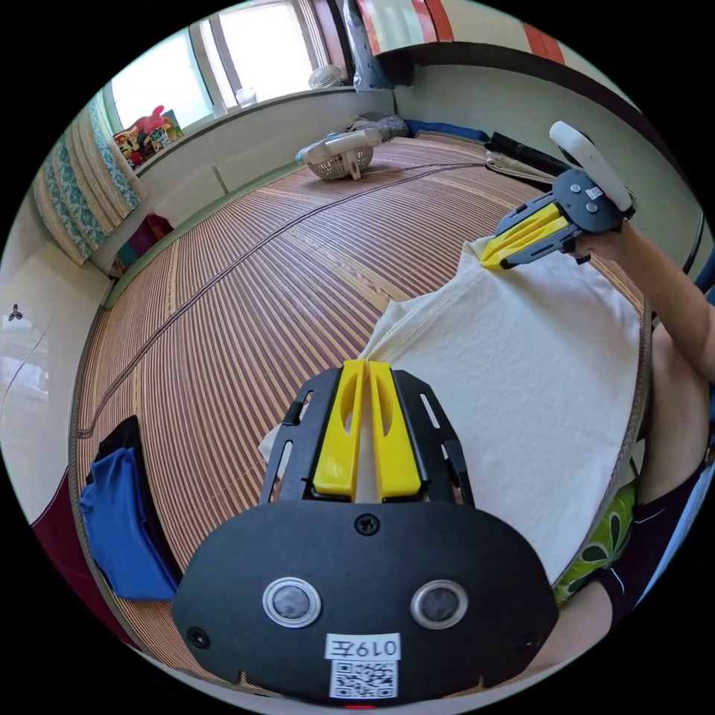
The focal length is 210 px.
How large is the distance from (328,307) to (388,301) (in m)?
0.08

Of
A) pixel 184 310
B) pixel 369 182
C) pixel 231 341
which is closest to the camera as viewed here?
pixel 231 341

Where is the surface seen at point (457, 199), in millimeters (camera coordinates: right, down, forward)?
(252, -431, 412)

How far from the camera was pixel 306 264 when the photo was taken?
1.118 feet

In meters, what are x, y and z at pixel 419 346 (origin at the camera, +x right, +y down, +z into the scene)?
(0.067, -0.020, 0.234)

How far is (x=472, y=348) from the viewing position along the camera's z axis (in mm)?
223

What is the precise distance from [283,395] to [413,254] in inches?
11.62

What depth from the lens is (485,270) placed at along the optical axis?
262mm

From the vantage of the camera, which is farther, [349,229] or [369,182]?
[369,182]

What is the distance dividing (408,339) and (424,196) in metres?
0.47

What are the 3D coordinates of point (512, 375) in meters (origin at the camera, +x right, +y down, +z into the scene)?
(0.170, 0.012, 0.199)

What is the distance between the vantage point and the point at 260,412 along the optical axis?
23.2 cm

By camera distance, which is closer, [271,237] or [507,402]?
[507,402]

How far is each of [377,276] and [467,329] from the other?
0.15 m

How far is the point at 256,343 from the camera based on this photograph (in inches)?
10.99

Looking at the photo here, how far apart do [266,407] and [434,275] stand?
0.30 metres

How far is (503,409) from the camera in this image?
0.19 metres

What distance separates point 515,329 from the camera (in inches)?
8.71

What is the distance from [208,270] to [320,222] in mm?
319

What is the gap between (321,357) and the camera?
25.0 centimetres

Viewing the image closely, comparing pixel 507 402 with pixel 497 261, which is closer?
pixel 507 402

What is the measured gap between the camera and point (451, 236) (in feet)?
1.09

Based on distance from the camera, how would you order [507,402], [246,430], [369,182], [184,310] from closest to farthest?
[507,402]
[246,430]
[184,310]
[369,182]
